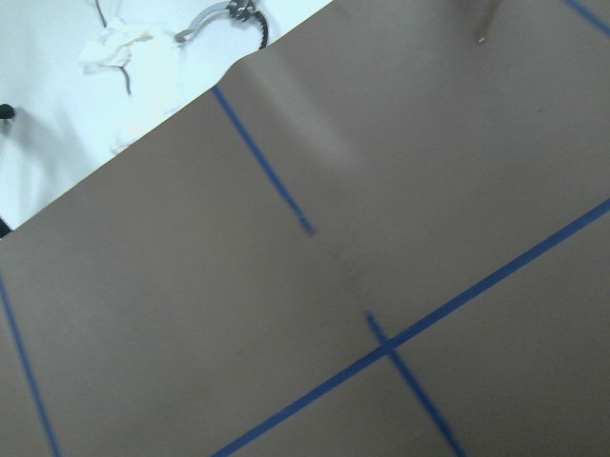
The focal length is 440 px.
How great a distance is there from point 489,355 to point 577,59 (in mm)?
326

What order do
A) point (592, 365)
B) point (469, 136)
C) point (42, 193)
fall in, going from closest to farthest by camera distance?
point (592, 365), point (469, 136), point (42, 193)

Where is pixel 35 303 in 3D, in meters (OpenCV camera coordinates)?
(-0.352, 0.094, 0.577)

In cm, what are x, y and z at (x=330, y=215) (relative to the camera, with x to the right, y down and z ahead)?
(2.8, -1.8, 49.9)

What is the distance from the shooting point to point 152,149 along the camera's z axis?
0.588 meters

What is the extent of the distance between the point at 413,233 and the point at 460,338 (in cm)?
11.5

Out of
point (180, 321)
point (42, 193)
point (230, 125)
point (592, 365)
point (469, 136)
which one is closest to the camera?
point (592, 365)

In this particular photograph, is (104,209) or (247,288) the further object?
(104,209)

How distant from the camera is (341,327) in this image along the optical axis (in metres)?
0.465

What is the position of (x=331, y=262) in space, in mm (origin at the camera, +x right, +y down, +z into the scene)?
(28, 34, 486)

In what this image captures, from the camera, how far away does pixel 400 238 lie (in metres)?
0.472

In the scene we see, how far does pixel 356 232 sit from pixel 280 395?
0.626 feet

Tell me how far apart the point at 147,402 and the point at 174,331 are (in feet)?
0.274

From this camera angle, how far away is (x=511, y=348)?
1.371 ft

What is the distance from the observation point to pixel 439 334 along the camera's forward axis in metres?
0.438

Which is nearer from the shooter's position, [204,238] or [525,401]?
[525,401]

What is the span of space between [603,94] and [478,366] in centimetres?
30.6

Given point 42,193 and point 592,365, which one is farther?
point 42,193

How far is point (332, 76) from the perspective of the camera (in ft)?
1.781

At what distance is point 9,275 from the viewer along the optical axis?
0.600 metres

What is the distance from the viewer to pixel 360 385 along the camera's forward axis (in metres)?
0.446

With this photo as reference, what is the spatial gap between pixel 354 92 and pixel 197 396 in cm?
39.3

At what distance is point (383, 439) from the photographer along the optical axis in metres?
0.429
